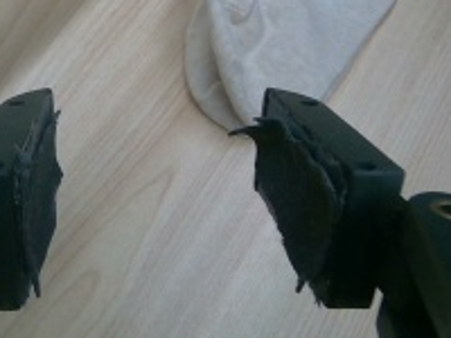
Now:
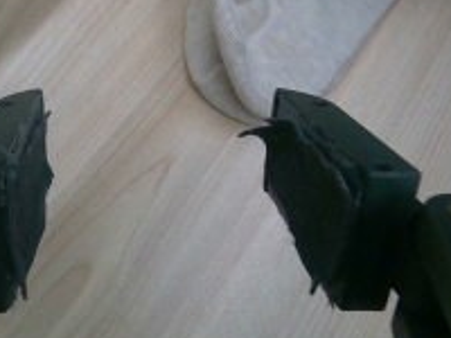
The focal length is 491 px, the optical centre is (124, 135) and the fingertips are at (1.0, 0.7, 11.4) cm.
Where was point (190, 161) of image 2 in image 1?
[192, 173]
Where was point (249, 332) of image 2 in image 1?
[249, 333]
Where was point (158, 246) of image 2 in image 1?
[163, 253]
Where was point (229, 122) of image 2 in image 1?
[227, 135]
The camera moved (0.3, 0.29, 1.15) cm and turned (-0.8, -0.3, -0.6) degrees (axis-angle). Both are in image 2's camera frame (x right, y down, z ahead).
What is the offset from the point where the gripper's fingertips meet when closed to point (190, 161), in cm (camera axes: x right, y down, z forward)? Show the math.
Same point in image 1: (192, 173)
Lens distortion: small
With the camera's turn undone = (192, 173) rotated by (0.8, 0.3, 0.6) degrees = (194, 167)
Shift in y = 167 - 161 = 6 px, too small to triangulate
Depth by eye ~ 18.5 cm
Right of the camera = (x - centre x) * depth / focal length = (190 - 124) * 18.5 / 491 = 2.5 cm
Down from the camera = (y - centre y) * depth / focal length = (161 - 135) * 18.5 / 491 = 1.0 cm
Offset = (right, down, depth) - fingertips = (2.5, 1.0, 18.5) - (1.0, 0.7, 11.4) = (1.5, 0.3, 7.1) cm
If I closed now, would that point be between the fingertips? no
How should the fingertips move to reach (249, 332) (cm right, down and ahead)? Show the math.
Same point in image 1: (249, 333)
Lens distortion: small
With the camera's turn undone = (249, 333) rotated by (0.8, 0.3, 0.6) degrees = (249, 327)
Shift in y = 327 - 332 = -5 px, too small to triangulate
Depth by eye ~ 17.0 cm
Right of the camera = (x - centre x) * depth / focal length = (249 - 124) * 17.0 / 491 = 4.3 cm
Down from the camera = (y - centre y) * depth / focal length = (332 - 135) * 17.0 / 491 = 6.8 cm
Offset = (right, down, depth) - fingertips = (4.3, 6.8, 17.0) - (1.0, 0.7, 11.4) = (3.3, 6.1, 5.6) cm
If I closed now, would that point be between the fingertips? no
